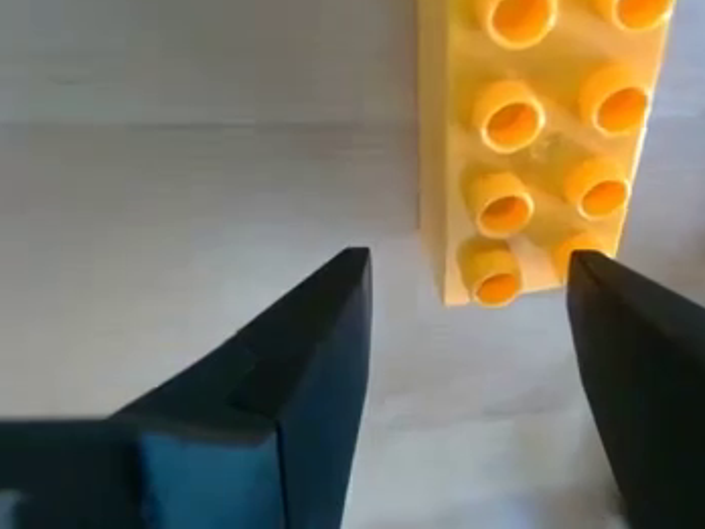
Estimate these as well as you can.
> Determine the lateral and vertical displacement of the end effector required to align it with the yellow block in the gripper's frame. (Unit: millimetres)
9 right; 36 up
